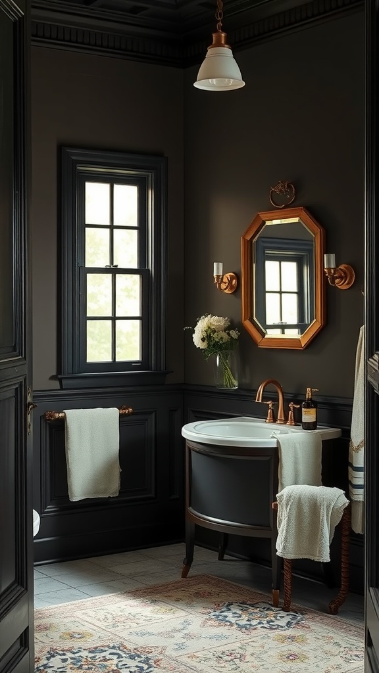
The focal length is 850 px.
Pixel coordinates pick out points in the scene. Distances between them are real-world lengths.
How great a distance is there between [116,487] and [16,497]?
2.35 m

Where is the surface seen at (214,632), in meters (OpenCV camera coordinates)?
(0.11, 1.29, 3.70)

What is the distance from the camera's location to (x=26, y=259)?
277cm

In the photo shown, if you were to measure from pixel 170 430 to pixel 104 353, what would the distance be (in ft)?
2.21

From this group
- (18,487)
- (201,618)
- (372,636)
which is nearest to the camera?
(372,636)

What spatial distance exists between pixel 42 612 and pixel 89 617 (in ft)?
0.79

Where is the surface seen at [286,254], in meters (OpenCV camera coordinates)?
(0.52, -0.44, 4.59)

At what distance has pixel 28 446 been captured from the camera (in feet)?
9.09

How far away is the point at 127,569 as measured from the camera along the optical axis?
475 centimetres

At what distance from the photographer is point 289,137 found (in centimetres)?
458

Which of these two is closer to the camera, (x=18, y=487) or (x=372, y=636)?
(x=372, y=636)

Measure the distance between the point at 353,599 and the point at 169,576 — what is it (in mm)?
1009

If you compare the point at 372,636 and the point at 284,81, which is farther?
the point at 284,81

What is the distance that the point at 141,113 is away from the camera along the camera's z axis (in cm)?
522

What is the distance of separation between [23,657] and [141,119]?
11.4ft

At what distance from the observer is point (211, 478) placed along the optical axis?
432cm

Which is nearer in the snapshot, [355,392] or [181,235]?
[355,392]

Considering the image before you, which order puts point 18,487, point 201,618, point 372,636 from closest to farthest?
point 372,636
point 18,487
point 201,618

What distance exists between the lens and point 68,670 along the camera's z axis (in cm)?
328

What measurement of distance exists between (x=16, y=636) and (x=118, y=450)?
2.52 meters

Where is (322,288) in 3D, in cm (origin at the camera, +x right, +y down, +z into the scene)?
(68, -24, 434)

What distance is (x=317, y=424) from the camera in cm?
439

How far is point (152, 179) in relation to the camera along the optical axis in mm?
5270
